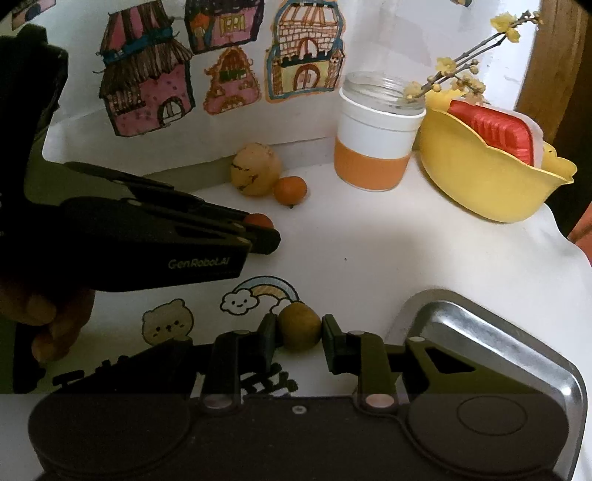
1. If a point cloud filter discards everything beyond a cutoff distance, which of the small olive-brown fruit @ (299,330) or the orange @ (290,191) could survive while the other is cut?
the small olive-brown fruit
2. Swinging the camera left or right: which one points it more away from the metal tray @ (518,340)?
left
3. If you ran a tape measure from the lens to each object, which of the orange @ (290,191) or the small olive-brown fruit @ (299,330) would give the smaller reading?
the small olive-brown fruit
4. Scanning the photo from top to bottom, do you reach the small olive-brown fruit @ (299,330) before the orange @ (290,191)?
no
